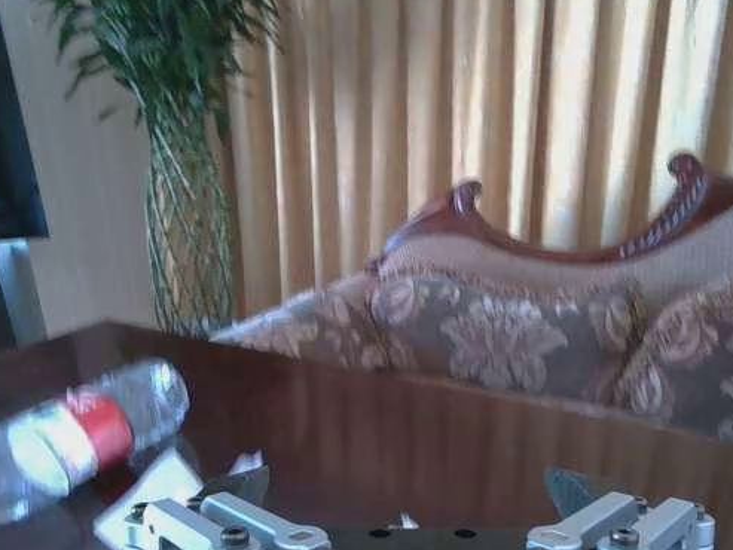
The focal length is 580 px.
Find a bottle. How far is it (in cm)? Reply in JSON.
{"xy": [15, 470], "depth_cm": 37.9}
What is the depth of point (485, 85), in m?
2.09
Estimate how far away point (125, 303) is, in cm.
286.1
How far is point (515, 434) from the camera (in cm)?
46.5
